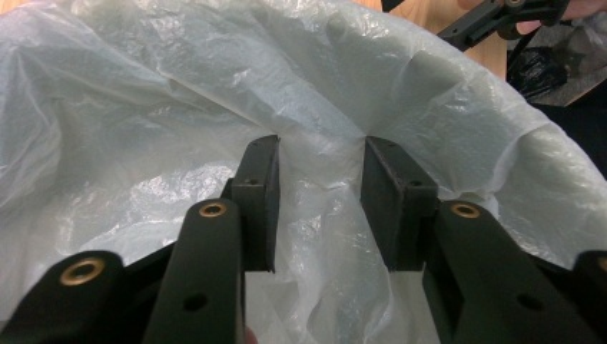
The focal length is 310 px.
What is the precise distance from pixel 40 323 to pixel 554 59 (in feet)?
4.63

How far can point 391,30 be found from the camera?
9.6 centimetres

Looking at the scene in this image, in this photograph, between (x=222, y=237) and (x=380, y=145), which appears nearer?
(x=222, y=237)

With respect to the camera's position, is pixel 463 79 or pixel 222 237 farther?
pixel 463 79

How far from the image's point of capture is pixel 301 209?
0.15m

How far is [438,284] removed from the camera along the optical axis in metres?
0.07

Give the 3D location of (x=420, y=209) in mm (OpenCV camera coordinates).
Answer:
(30, 10, 81)

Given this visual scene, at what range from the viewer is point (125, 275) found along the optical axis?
2.47 inches

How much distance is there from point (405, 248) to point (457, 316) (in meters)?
0.03

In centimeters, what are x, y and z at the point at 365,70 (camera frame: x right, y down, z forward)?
(2.1, -3.4, 10.5)

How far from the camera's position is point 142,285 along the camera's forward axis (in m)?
0.07

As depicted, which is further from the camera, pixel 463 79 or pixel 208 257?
pixel 463 79

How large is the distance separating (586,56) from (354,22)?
139.3 centimetres

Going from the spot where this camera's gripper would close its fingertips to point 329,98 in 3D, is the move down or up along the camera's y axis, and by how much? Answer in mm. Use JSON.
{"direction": "up", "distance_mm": 24}

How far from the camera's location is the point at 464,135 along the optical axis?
4.06 inches

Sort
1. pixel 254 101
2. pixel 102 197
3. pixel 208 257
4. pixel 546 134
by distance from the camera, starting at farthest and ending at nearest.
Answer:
pixel 102 197
pixel 254 101
pixel 546 134
pixel 208 257

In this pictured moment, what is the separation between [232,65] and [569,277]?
116 mm

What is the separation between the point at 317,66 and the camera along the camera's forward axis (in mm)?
113

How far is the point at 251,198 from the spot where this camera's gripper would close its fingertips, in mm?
34

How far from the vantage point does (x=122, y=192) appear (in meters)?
0.17

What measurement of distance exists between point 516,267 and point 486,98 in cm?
5.7

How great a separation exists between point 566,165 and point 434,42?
0.181 ft

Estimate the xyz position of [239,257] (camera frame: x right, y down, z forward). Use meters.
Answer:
(-0.013, 0.017, 0.063)

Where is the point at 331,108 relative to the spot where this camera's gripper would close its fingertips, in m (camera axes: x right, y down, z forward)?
(0.007, -0.021, 0.018)

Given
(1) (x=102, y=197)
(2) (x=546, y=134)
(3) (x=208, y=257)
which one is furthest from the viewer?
(1) (x=102, y=197)

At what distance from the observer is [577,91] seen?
1.04m

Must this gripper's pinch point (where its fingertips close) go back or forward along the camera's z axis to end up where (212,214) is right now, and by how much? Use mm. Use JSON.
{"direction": "back", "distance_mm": 30}
